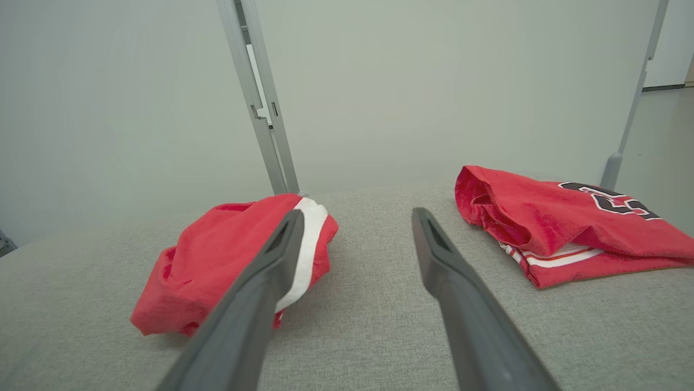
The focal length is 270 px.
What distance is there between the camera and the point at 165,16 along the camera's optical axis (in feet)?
2.00

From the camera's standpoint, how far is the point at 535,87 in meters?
0.69

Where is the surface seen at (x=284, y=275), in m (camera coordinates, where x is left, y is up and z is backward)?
(0.020, -0.025, -0.085)

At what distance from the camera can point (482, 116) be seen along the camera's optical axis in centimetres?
72.0

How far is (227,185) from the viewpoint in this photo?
80.1cm

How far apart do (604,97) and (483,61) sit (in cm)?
36.2

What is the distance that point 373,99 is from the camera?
697 millimetres

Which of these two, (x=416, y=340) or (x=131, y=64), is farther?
(x=131, y=64)

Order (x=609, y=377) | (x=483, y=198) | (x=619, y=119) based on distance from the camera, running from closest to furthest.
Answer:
(x=609, y=377) → (x=483, y=198) → (x=619, y=119)

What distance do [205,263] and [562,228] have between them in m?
0.33

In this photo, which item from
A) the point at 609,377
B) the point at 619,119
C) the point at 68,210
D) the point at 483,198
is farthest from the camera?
the point at 68,210

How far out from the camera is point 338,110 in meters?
0.71

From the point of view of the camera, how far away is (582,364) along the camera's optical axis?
18.4 cm

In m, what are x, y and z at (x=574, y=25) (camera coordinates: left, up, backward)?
(-0.549, 0.410, -0.625)

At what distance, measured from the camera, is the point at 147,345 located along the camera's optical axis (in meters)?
0.24

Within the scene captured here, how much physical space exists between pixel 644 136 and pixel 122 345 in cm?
124.1

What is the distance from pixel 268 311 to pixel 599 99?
0.98 meters

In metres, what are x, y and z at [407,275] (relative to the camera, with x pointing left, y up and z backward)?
(-0.061, -0.081, -0.275)

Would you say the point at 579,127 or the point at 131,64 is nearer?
the point at 131,64

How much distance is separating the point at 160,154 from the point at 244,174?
0.775 feet

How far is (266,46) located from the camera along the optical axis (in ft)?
2.11

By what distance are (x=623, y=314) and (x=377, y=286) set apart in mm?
204

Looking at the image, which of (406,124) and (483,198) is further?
(406,124)
